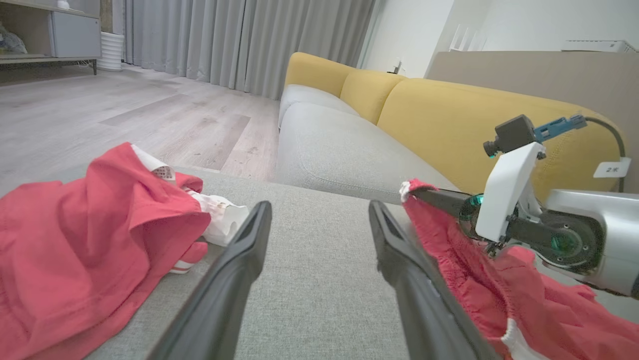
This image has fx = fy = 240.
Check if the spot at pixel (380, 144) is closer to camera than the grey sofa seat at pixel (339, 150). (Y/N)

N

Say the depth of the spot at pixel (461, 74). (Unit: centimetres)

139.1cm

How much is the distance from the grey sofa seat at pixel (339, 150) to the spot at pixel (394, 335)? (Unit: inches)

22.6in

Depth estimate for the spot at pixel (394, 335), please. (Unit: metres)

0.206m

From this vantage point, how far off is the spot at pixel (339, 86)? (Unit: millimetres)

2618mm

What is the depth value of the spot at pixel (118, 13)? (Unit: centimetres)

267.7cm

